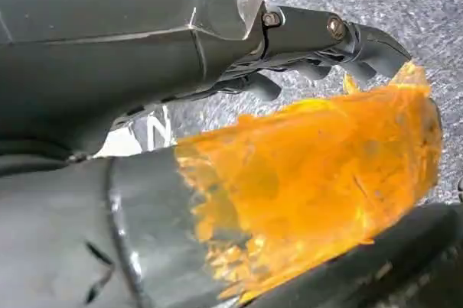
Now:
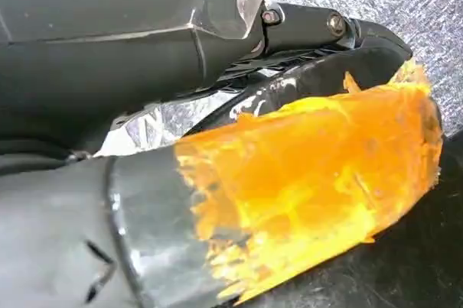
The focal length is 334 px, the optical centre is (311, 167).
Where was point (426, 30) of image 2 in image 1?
[449, 68]
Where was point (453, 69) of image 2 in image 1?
out of view
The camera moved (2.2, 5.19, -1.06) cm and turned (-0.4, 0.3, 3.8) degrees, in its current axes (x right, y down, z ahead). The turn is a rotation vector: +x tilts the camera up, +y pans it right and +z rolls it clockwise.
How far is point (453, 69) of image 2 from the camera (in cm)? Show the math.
Match in image 1: out of view, so can't triangulate
Depth by eye ~ 59.3 cm
